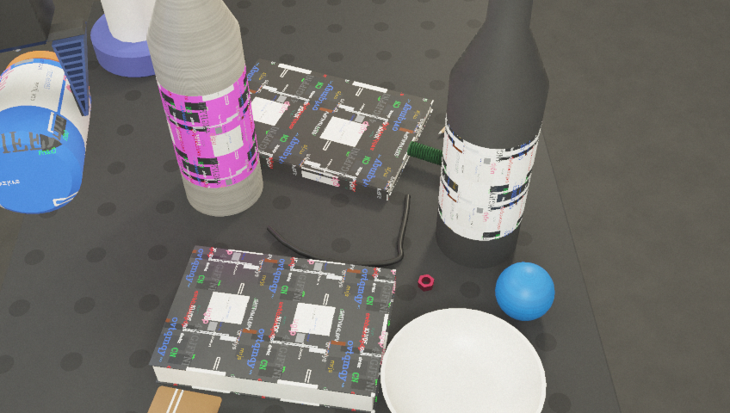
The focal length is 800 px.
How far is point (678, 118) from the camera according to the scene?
5.786 feet

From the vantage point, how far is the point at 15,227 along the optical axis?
1569mm

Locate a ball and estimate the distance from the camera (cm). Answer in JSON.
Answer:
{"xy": [524, 291], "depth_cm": 65.4}

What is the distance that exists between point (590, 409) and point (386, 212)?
262 mm

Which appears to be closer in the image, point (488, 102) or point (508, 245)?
point (488, 102)

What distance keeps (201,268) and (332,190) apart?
0.162 metres

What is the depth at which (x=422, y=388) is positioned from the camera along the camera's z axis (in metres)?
0.641

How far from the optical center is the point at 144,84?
2.964 ft

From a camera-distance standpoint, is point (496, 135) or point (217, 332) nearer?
point (496, 135)

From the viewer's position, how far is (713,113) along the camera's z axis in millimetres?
1774

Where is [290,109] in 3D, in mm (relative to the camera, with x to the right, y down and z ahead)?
(-79, -103, 853)

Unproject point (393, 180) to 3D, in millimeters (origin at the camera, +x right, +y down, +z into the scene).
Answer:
(28, -26, 783)

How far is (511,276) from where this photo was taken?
2.175 feet

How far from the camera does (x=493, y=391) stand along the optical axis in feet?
2.094

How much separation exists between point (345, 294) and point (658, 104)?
1343 mm

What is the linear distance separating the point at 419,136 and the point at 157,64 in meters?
0.300

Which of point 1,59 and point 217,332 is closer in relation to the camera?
point 217,332

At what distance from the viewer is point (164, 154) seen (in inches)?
32.60
